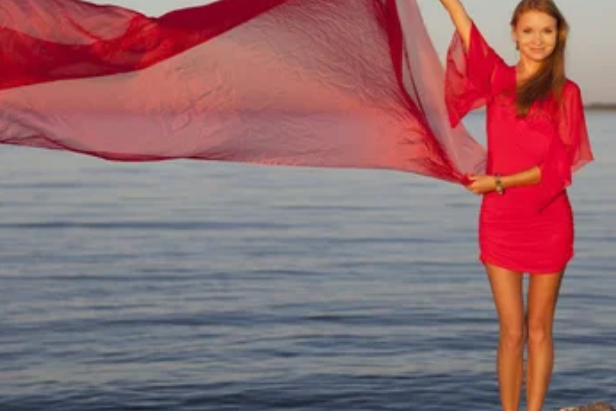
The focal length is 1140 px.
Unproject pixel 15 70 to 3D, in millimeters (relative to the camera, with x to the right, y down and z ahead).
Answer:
(-2031, -938, 7885)

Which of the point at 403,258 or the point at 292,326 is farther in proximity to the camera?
the point at 403,258

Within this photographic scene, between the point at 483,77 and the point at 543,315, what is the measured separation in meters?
1.58

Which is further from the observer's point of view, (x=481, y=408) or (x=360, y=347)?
(x=360, y=347)

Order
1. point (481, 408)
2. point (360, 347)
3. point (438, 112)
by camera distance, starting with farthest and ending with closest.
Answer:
point (360, 347)
point (481, 408)
point (438, 112)

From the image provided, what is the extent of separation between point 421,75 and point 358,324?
1404 cm

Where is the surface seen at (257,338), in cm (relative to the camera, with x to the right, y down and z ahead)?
(-88, 231, 1986)

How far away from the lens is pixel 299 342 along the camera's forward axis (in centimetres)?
1963

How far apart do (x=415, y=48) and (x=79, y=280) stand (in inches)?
801

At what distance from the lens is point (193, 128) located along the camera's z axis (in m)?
8.09

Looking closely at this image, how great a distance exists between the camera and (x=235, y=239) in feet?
117

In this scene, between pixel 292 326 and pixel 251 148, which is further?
pixel 292 326

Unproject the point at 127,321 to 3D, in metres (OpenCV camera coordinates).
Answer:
(-3.39, 2.17, 21.49)

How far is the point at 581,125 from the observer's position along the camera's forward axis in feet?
23.8

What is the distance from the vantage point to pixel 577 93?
287 inches

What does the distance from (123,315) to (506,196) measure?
1581cm

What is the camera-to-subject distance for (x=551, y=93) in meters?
7.10

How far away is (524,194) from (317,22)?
193 centimetres

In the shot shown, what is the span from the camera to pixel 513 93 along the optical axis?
23.6ft

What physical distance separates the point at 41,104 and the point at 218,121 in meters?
1.24

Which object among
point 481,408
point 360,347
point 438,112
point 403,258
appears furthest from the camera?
point 403,258

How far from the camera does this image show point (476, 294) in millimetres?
25282

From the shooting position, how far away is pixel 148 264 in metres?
29.8
